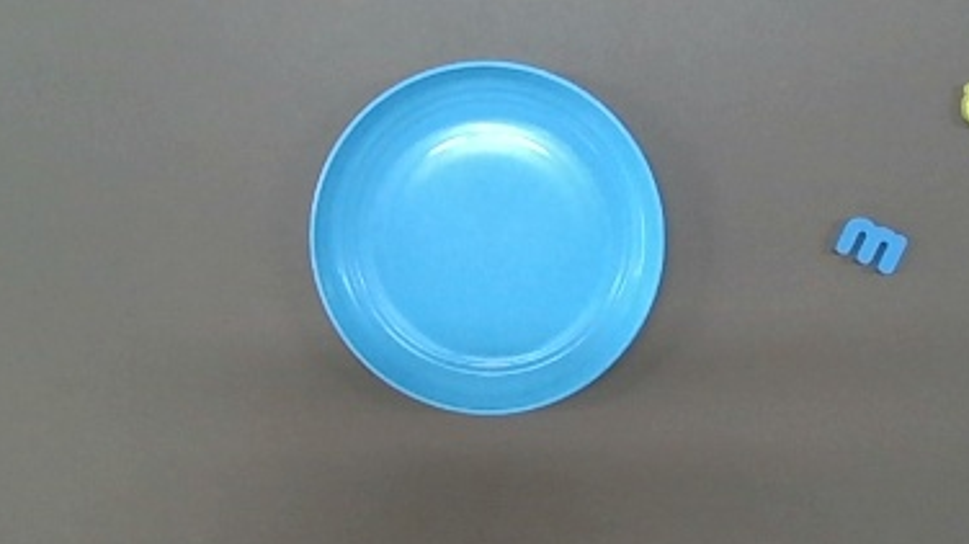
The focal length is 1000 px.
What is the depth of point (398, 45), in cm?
56.9
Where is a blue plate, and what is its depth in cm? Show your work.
Location: (488, 235)
Edges: (310, 238), (666, 238)
Apparent span = 666 − 310 = 356 px
True span ≈ 19.8 cm
Depth = focal length × true span / apparent span = 1000 × 19.8 / 356 = 55.6 cm
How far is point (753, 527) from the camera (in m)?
0.597
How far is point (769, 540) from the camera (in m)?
0.598
